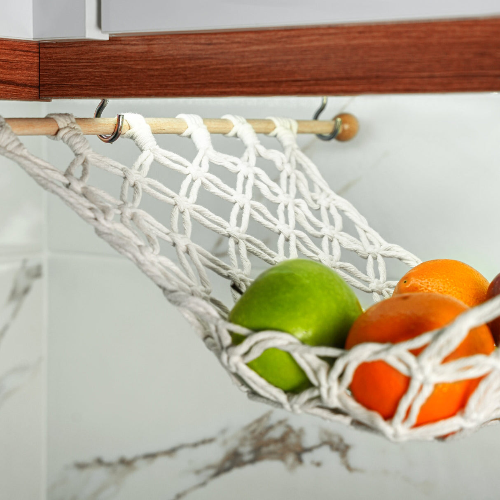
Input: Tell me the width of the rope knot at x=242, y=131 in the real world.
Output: approx. 0.8 inches
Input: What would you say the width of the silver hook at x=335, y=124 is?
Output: approx. 1.0 inches
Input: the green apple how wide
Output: approx. 2.7 inches
